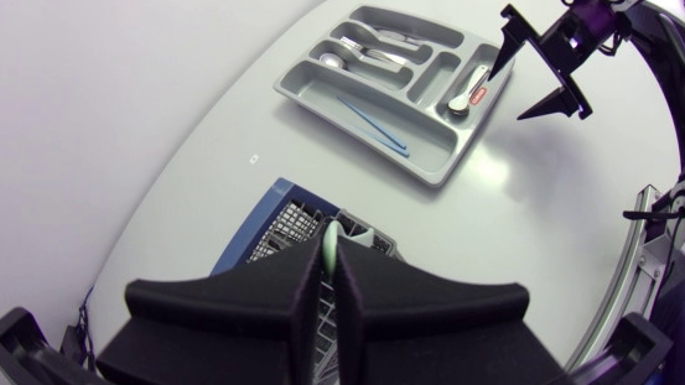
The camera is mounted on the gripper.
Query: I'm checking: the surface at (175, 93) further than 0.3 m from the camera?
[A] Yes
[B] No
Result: [A] Yes
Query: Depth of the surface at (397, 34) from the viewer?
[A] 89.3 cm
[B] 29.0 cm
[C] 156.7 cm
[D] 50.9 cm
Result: [D] 50.9 cm
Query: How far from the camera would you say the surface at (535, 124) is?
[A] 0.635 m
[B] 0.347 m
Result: [B] 0.347 m
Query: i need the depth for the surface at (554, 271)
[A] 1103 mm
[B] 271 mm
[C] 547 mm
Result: [B] 271 mm
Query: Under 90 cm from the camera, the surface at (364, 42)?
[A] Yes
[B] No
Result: [A] Yes
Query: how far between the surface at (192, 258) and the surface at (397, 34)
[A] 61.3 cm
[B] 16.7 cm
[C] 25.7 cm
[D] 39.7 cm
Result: [A] 61.3 cm
